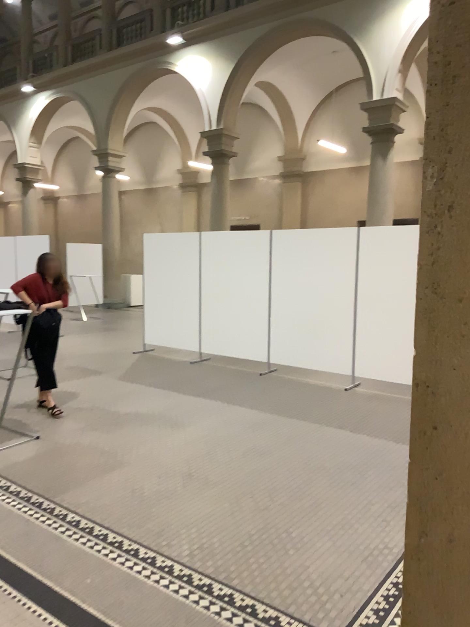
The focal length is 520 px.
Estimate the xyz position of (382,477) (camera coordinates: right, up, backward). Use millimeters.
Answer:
(1043, -1206, -3686)

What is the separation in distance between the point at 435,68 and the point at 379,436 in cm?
421

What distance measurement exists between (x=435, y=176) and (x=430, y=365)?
26 cm

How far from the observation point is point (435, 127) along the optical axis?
0.69m

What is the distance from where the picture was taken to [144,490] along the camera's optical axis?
11.3ft

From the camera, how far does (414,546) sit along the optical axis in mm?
748

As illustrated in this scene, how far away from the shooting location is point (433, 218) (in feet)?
2.34

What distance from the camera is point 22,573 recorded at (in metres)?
2.52

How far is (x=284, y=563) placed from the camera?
8.69 feet

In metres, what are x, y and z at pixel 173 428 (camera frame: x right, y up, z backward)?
(-0.54, -1.08, -4.64)

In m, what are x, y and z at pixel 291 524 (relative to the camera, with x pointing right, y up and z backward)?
(0.33, -1.27, -3.05)

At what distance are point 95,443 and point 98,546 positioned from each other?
1577mm

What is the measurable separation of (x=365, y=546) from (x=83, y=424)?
2876 mm

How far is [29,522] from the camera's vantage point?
9.96 feet

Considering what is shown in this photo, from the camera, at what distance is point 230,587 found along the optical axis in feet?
8.01

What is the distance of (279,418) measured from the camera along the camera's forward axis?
4.96m

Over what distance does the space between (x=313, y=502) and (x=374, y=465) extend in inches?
31.3

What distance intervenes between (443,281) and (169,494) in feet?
10.0
